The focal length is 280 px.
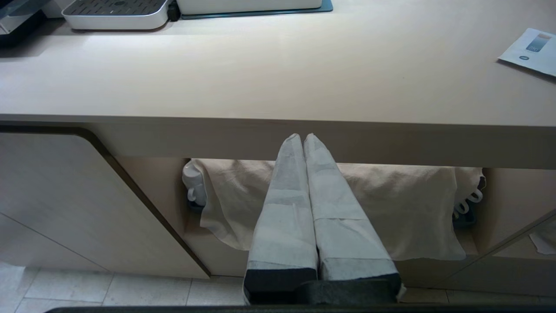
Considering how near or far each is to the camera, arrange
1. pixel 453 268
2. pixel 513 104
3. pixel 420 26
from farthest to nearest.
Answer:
pixel 453 268, pixel 420 26, pixel 513 104

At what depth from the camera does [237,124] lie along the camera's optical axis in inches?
14.98

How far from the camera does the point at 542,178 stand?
54.6 centimetres

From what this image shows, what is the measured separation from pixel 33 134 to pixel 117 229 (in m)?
0.366

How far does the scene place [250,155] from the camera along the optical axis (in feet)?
1.434

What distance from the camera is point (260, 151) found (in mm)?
426

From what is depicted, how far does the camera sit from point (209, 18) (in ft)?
1.781

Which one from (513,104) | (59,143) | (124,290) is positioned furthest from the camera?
(124,290)

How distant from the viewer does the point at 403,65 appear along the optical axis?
1.407 feet

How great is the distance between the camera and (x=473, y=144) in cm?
38.2

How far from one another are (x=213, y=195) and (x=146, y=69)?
0.381m

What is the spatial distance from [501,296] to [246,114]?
1203 mm

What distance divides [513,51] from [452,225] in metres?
0.457

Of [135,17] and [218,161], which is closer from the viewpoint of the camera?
[135,17]

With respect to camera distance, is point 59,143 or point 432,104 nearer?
point 432,104

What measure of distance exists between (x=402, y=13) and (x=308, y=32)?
190 mm

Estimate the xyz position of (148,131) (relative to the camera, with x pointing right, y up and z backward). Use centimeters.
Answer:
(-18.9, 4.1, -41.0)

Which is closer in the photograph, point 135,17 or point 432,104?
point 432,104

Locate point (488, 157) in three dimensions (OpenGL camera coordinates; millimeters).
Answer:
(305, 4, -403)

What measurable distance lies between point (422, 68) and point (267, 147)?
0.263m

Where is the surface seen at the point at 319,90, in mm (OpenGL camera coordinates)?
(59, 99, -400)

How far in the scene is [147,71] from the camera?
445 millimetres

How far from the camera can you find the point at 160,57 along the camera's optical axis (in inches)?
18.47
